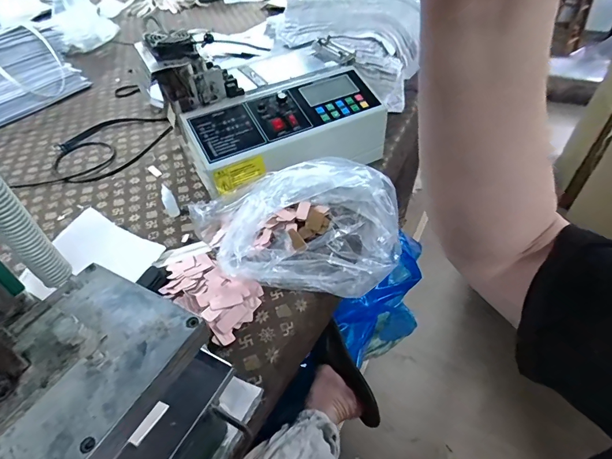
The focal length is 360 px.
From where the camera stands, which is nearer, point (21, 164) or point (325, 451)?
point (325, 451)

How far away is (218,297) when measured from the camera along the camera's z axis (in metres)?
0.582

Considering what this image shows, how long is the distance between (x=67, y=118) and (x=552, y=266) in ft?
3.949

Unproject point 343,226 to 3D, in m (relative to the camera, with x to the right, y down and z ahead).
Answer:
(0.072, -0.005, 0.697)

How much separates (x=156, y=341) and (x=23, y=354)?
10.6 cm

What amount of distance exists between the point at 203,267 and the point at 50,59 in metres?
0.925

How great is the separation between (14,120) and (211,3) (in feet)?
3.512

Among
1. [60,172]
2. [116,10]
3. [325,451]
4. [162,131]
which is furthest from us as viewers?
[116,10]

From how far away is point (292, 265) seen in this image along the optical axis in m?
0.618

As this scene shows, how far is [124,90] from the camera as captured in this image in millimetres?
1101

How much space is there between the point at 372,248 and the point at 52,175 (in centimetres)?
75.1

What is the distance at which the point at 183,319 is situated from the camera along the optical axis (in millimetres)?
385

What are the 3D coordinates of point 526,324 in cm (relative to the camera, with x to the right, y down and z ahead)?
(18.5, 8.0, 30.6)

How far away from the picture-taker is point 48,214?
0.768 metres

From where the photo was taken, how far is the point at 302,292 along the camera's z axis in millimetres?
612

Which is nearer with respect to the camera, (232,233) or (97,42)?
(232,233)

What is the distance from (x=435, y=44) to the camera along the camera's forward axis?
183 mm

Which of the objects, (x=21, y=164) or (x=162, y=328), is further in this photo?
(x=21, y=164)

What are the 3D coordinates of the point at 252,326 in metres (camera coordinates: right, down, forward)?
(-0.084, 0.151, 0.565)

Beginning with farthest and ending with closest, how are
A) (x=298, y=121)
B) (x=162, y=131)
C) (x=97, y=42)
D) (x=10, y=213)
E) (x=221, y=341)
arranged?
(x=97, y=42)
(x=162, y=131)
(x=298, y=121)
(x=221, y=341)
(x=10, y=213)

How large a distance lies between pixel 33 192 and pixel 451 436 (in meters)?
1.277

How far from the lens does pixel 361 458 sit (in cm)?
114.4

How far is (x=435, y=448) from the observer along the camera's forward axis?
42.70 inches
